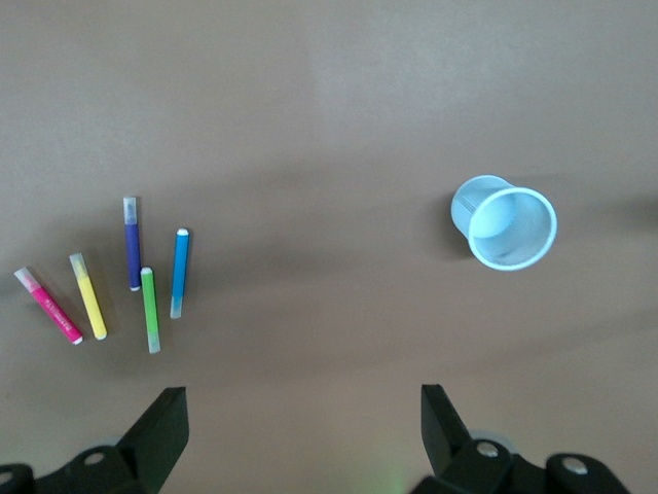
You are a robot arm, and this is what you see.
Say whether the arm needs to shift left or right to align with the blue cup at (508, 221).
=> right
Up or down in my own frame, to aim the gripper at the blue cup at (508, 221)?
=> up
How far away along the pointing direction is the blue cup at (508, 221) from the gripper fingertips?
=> 0.338 m
